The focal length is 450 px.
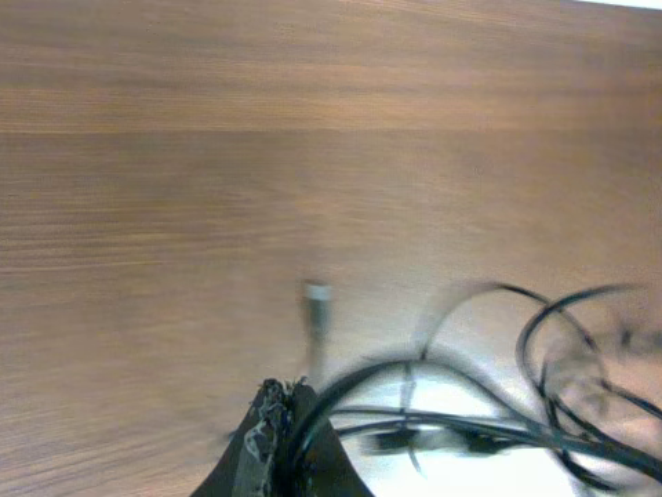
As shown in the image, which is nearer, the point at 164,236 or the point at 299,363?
the point at 164,236

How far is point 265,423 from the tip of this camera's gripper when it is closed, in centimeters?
2.2

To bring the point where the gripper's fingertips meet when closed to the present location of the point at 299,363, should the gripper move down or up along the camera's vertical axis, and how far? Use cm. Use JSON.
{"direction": "down", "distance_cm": 6.8}

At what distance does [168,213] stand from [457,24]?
35.1cm

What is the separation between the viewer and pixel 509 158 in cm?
49.3

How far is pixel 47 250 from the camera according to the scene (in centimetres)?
32.0

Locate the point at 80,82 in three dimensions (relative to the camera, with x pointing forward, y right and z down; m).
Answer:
(0.332, -0.194, -0.129)

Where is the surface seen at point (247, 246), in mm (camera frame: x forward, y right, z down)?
(380, -72, -2)

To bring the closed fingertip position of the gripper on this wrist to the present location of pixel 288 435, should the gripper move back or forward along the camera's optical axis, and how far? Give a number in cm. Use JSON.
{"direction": "back", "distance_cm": 2.4}

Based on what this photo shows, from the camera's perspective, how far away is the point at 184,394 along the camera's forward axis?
1.167 feet

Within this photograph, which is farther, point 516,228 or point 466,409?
point 516,228

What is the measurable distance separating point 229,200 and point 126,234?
0.287ft

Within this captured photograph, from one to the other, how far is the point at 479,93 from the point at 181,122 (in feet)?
1.010

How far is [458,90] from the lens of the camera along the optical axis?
0.470 metres

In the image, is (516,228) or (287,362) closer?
(287,362)

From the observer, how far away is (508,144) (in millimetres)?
493

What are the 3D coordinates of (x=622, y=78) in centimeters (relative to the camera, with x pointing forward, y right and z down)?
(56.6, 35.1, -20.6)

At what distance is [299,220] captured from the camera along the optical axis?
1.308 ft

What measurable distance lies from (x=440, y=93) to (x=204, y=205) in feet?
0.867

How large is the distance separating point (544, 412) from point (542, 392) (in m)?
0.021

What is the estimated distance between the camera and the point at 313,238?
15.88 inches

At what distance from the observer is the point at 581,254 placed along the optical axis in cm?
52.8

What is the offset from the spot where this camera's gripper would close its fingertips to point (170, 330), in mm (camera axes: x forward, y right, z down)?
(258, -122, 32)

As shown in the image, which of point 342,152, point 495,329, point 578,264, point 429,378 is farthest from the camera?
point 578,264

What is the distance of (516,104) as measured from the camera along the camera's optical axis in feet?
1.639

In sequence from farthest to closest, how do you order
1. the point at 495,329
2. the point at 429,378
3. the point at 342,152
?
1. the point at 495,329
2. the point at 429,378
3. the point at 342,152

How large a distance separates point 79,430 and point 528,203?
0.479 meters
